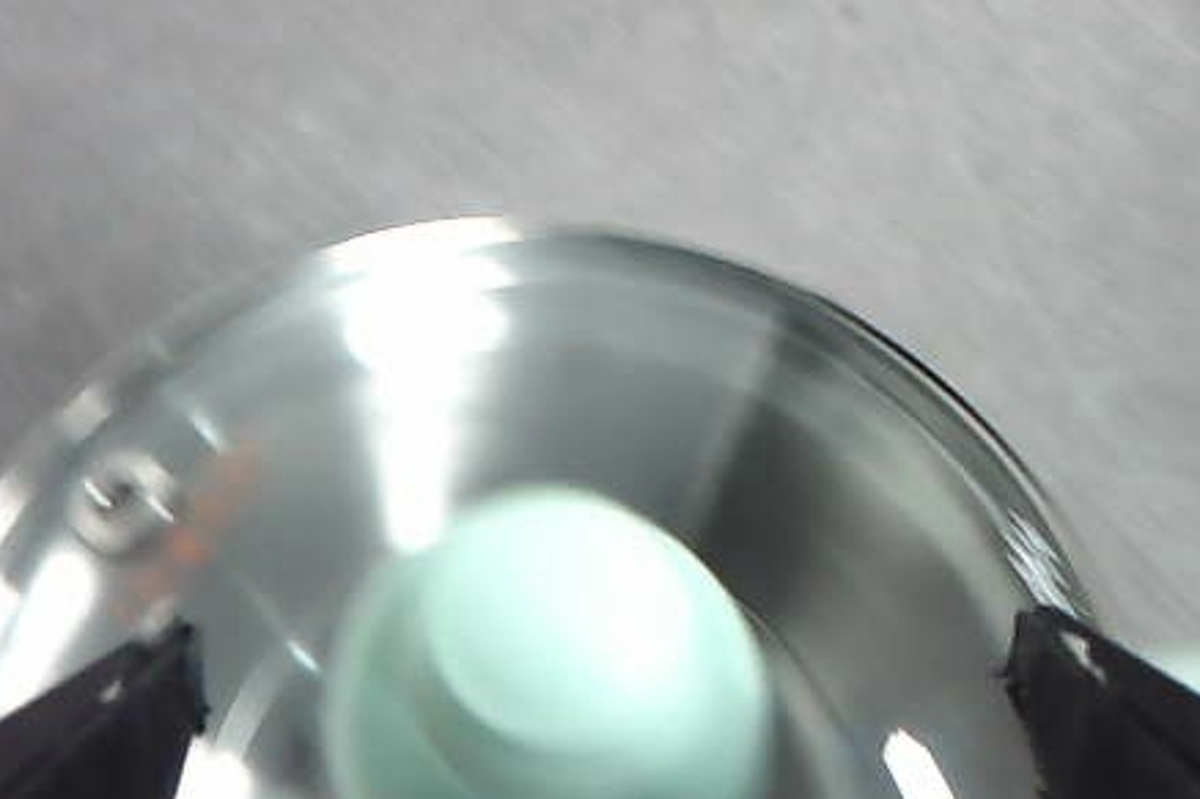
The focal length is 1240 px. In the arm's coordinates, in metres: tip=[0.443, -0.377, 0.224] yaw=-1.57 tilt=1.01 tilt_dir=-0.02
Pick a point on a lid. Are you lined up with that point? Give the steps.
Lid: pixel (509, 624)
Where the gripper would land if lowered straight down: (621, 652)
Gap right in the picture: about -0.011 m
Gap up in the picture: about 0.002 m
Picture right, in the arm's axes = (cos(yaw), sin(yaw)) = (cos(-1.57), sin(-1.57)) = (0.001, -1.000)
Picture up, in the arm's axes = (-sin(yaw), cos(yaw)) = (1.000, 0.001)
Move = gap right * picture right + gap up * picture up = -0.011 * (0.001, -1.000) + 0.002 * (1.000, 0.001) = (0.002, 0.011) m
New position = tip + move = (0.443, -0.377) + (0.002, 0.011) = (0.445, -0.366) m
Distance to move = sqrt(0.002^2 + 0.011^2) = 0.011 m
Lined up (within 0.02 m)? 0.011 < 0.02, so yes
